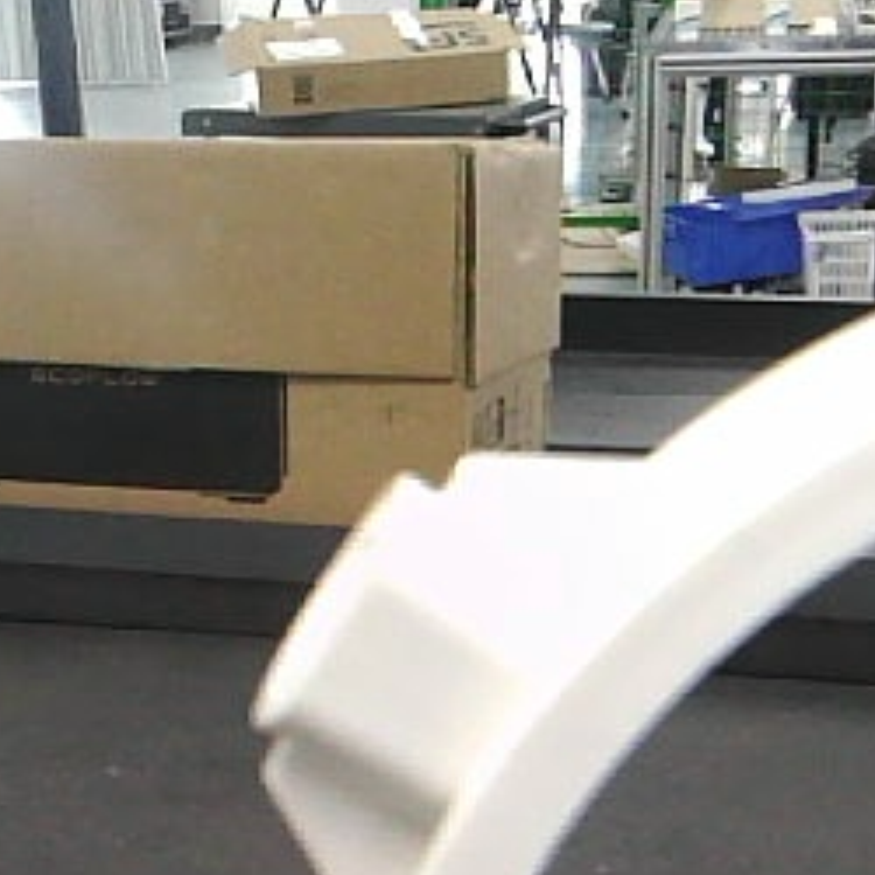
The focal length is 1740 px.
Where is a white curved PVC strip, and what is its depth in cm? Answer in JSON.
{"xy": [505, 628], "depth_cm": 8.9}
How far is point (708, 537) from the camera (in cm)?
8.6
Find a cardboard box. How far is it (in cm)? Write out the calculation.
Position in the image: (264, 330)
Edge pixels: (143, 508), (145, 140)
Apparent size = √((145 - 143)² + (508 - 140)²) = 368 px
Real size ≈ 21.2 cm
Depth = focal length · real size / apparent size = 1740 · 21.2 / 368 = 100.2 cm
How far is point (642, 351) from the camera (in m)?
1.723
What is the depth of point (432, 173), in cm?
93.3
